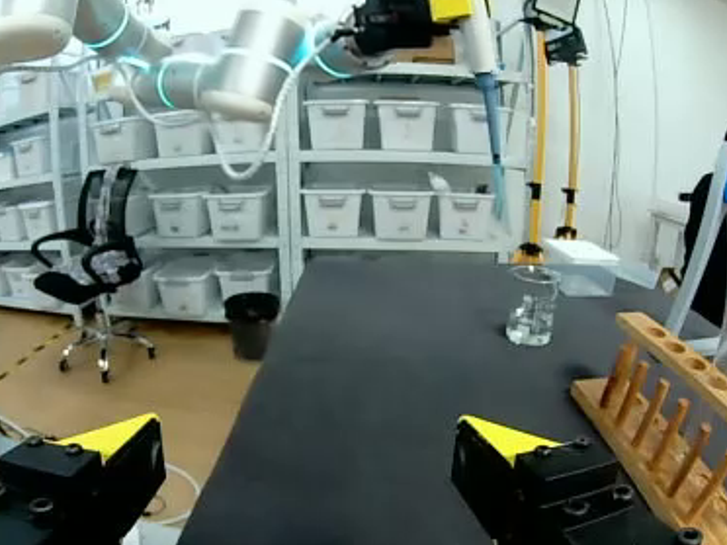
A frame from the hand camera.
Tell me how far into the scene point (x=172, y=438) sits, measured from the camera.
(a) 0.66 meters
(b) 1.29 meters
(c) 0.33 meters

(b)

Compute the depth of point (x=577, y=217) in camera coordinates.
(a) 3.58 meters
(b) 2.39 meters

(b)

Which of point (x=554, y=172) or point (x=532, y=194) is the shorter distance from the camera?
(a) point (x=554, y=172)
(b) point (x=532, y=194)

(b)

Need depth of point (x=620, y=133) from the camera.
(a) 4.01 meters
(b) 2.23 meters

(b)

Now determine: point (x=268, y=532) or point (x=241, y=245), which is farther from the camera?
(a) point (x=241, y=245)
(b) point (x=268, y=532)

(a)

